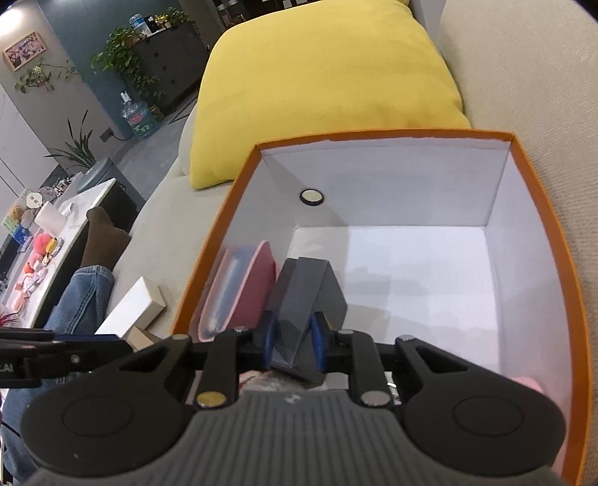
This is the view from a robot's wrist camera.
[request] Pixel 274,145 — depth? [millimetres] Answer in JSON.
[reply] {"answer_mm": 209}
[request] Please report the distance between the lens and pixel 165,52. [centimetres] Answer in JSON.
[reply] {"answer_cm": 234.9}
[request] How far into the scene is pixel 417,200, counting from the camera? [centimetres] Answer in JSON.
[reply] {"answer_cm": 22.8}
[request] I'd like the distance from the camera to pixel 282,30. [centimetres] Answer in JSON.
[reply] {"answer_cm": 33.8}
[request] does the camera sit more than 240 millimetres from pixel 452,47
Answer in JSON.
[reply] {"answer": true}
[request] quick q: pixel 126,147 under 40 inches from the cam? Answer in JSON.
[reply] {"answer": false}
